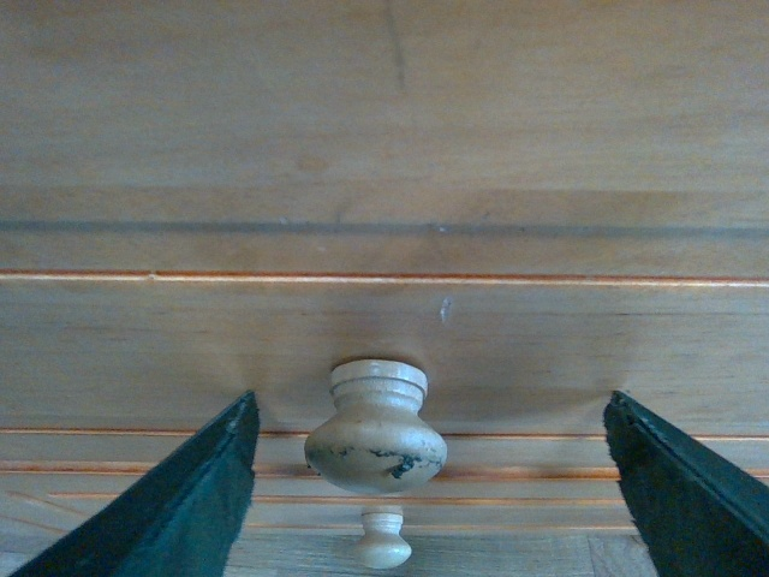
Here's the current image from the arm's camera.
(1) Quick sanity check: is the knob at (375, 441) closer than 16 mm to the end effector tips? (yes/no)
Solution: No.
